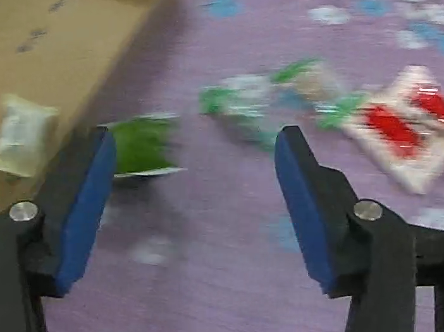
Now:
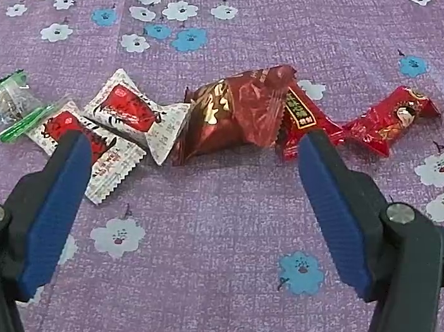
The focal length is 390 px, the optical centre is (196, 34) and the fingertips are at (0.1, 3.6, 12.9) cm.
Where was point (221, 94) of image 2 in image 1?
out of view
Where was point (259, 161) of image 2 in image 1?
out of view
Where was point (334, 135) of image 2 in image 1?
out of view
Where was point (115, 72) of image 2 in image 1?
[408, 68]
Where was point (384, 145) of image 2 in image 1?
out of view
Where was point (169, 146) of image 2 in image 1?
out of view
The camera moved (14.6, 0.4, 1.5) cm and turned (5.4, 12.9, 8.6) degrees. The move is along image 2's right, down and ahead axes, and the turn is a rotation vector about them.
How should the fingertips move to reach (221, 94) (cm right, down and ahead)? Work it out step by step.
Same point in image 1: out of view, so can't triangulate
Estimated depth ≈ 20.4 cm
Right of the camera = (x - centre x) · depth / focal length = (221 - 196) · 20.4 / 390 = 1.3 cm
Down from the camera = (y - centre y) · depth / focal length = (94 - 34) · 20.4 / 390 = 3.1 cm
Offset = (right, down, depth) - fingertips = (1.3, 3.1, 20.4) - (0.1, 3.6, 12.9) = (1.2, -0.5, 7.5) cm
If I closed now, would that point be between the fingertips? no
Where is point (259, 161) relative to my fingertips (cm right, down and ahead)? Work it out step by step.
Same point in image 1: out of view, so can't triangulate
Estimated depth ≈ 19.9 cm
Right of the camera ≈ 3.3 cm
Down from the camera ≈ 6.8 cm
Offset = (right, down, depth) - fingertips = (3.3, 6.8, 19.9) - (0.1, 3.6, 12.9) = (3.2, 3.2, 7.0) cm
If I closed now, would that point be between the fingertips? no
